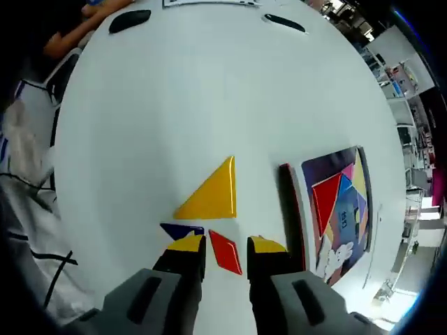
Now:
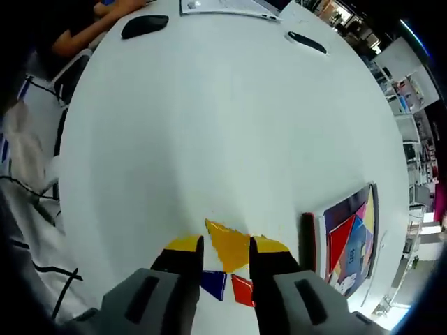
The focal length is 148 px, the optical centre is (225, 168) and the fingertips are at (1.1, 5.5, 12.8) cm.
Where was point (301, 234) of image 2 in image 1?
[281, 190]
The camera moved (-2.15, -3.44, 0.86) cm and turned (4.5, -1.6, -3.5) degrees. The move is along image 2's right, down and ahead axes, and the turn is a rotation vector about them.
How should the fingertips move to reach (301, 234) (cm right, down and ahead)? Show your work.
In image 1: (281, 190)
Lens distortion: too large to triangulate
Depth ~ 13.4 cm
Right of the camera ~ 8.2 cm
Down from the camera ~ 7.2 cm
Offset = (right, down, depth) - fingertips = (8.2, 7.2, 13.4) - (1.1, 5.5, 12.8) = (7.1, 1.7, 0.6) cm
Is that point where the fingertips would close? no
